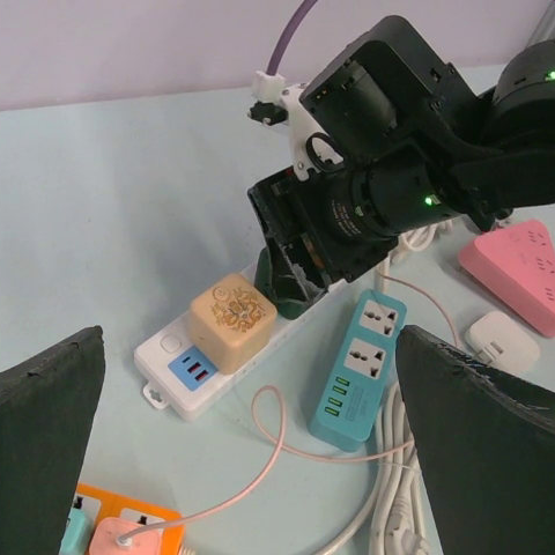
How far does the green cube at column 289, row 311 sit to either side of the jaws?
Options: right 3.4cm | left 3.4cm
right 3.4cm
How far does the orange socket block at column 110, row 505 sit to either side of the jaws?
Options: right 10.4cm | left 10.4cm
left 10.4cm
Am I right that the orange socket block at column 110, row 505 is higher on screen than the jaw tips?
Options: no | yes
no
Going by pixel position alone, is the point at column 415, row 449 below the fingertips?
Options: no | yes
yes
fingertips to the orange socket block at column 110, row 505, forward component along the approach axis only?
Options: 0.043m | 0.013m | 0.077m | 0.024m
0.024m
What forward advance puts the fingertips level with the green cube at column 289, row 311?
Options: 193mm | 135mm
193mm
